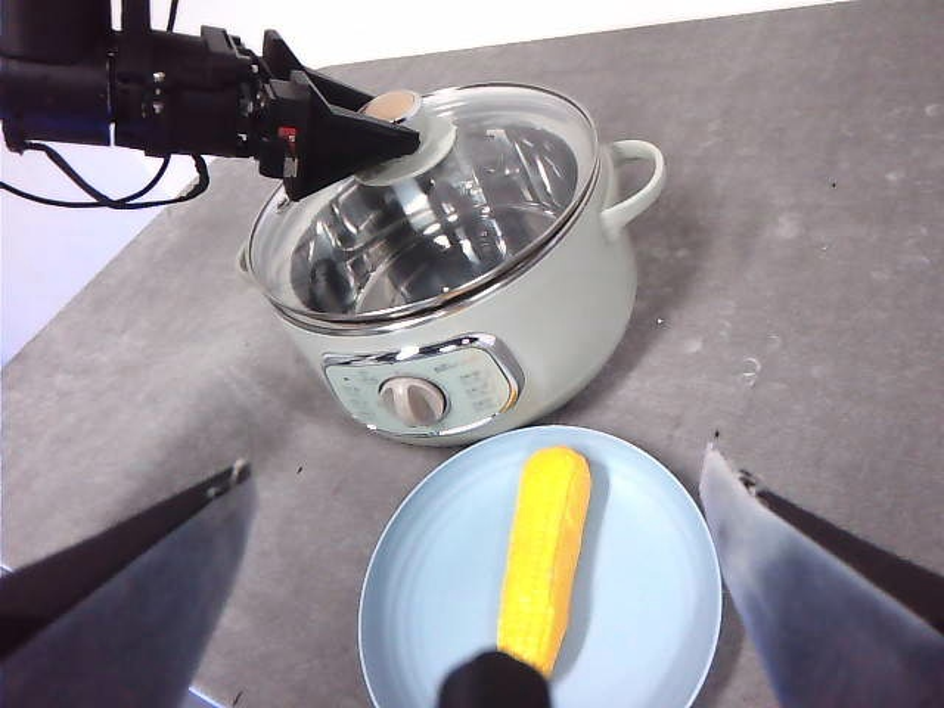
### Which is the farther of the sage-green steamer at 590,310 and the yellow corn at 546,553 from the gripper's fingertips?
The sage-green steamer

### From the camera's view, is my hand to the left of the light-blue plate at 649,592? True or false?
True

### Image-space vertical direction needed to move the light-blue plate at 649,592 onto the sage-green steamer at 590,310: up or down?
Up

